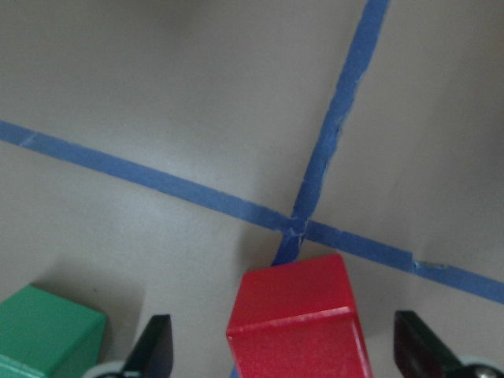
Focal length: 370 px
Operator: So how far away from us is the red block near (294, 327) in this picture? (in centimeters)
Robot: 13.1cm
Operator: how much left or right till im lined up with the red block near (294, 327)
(in centimeters)
Robot: 0.3cm to the right
